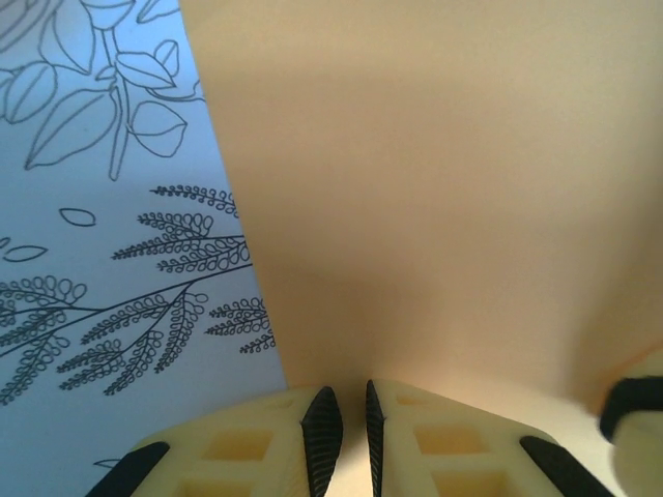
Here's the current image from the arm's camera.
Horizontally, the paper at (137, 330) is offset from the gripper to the left.
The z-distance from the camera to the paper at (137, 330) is 8 cm.
